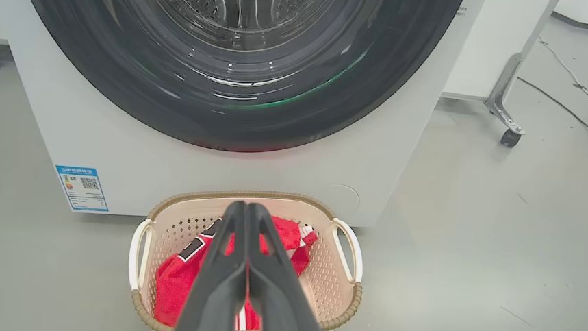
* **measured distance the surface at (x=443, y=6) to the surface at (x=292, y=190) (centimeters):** 33.2
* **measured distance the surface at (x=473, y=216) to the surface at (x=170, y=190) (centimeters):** 65.8
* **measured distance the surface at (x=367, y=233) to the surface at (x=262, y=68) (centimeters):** 40.1
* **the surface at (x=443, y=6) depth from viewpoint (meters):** 0.375
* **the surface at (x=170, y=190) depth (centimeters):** 54.8
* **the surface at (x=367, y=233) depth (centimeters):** 68.8
